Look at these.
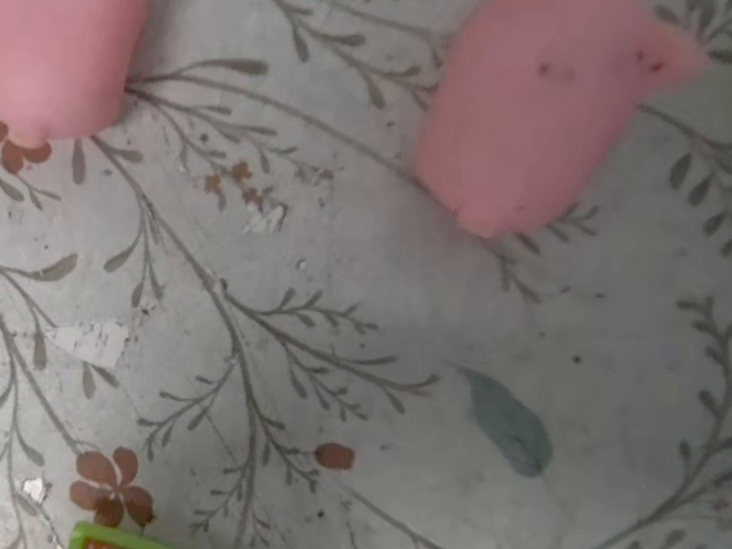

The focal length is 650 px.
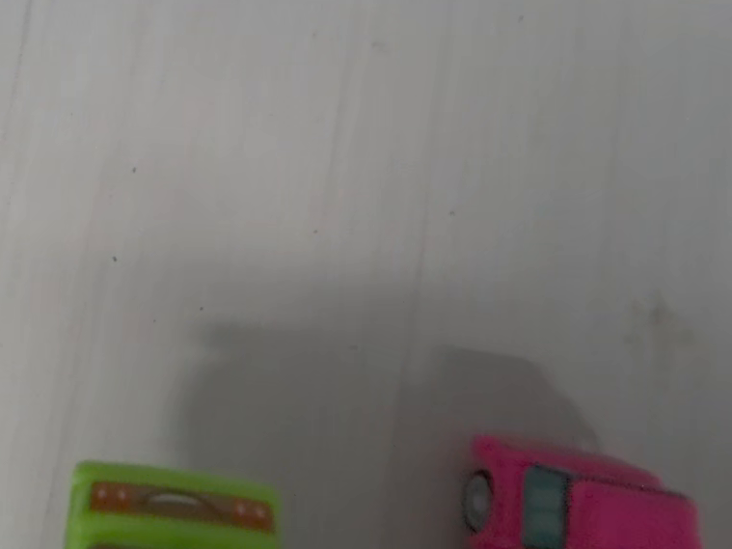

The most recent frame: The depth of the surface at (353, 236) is 0.139 m.
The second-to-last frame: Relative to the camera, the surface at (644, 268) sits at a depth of 0.155 m.
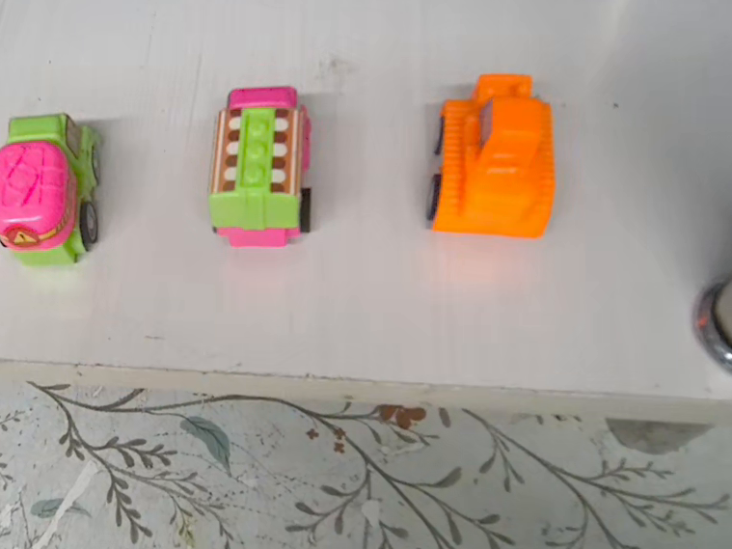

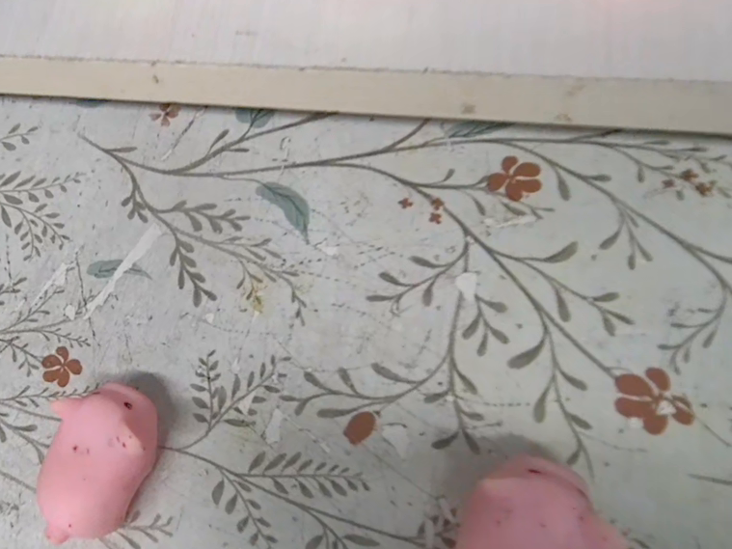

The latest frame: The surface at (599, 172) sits 0.247 m from the camera.
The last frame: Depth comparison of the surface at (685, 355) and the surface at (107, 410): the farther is the surface at (685, 355).
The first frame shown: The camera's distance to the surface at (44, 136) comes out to 0.109 m.
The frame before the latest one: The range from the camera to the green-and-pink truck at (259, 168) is 0.181 m.
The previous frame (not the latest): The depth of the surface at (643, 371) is 0.200 m.
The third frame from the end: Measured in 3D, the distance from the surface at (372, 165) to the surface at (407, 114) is 0.013 m.
